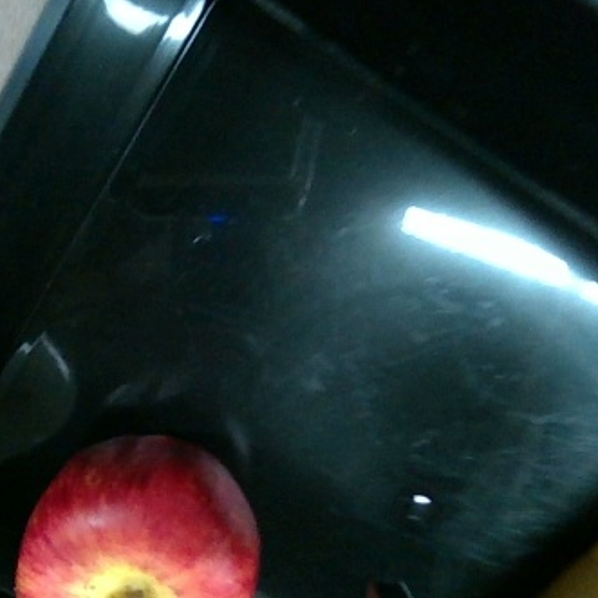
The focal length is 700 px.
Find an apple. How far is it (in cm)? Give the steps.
Pixel: (138, 566)
Endpoints: (23, 544), (253, 590)
Size in pixels = √((253 - 23)² + (590 - 544)²) = 235 px
Real size ≈ 6.4 cm
Depth = focal length × real size / size in pixels = 700 × 6.4 / 235 = 19.1 cm
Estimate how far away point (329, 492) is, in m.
0.249
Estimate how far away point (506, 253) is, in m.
0.228
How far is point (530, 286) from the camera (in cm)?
23.1
